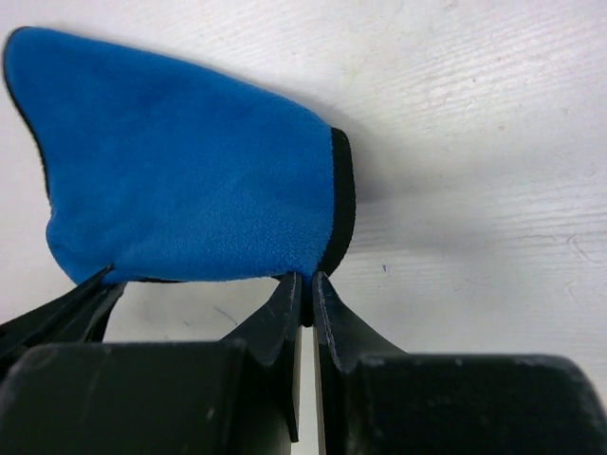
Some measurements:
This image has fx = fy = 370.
> Tell me the distance from the viewpoint to the spot at pixel (x=227, y=289). I need it in cm. Reply in plain English.
The spot at pixel (x=227, y=289) sits about 28.7 centimetres away.
> From this vantage point, how far off is the spot at pixel (x=432, y=61)? I need it in cm. Reply in plain English.
It's about 19.3 centimetres away.
> How much more distant than the spot at pixel (x=254, y=136) is the spot at pixel (x=69, y=94)? I need it in cm. Reply in plain English.
Around 7.7 centimetres deeper.
> Quick one: depth of the spot at pixel (x=253, y=41)? I need it in cm. Reply in plain English.
About 23.0 centimetres.
> What's the distance to the spot at pixel (x=303, y=70) from the camera position? I need it in cm. Reply in plain English.
I'd say 22.2 centimetres.
